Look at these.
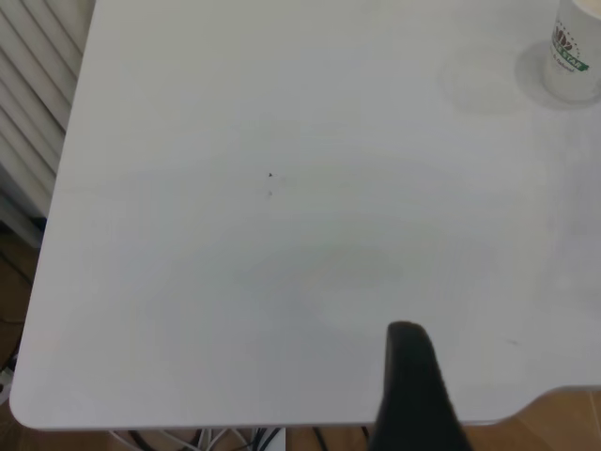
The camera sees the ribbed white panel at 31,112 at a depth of 33.6 inches.
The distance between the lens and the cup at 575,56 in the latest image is 20.6 inches.
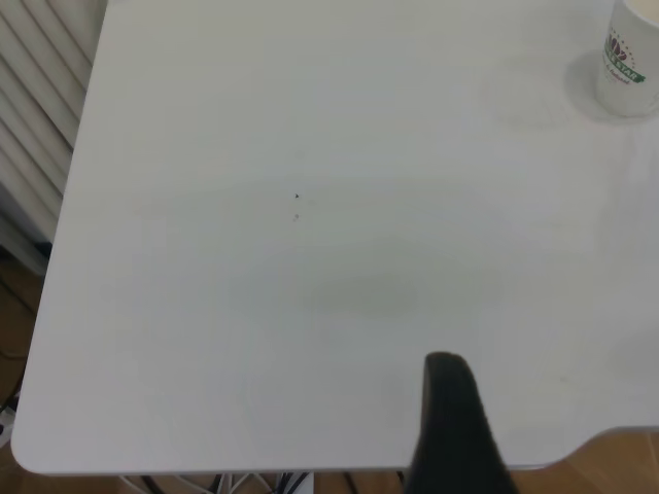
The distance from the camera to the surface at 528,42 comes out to 24.2 inches.
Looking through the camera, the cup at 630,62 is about 20.5 inches away.
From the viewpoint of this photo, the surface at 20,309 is 56.5 inches away.
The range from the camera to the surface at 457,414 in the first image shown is 17.5 inches.
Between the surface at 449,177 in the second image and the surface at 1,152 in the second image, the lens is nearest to the surface at 449,177 in the second image.
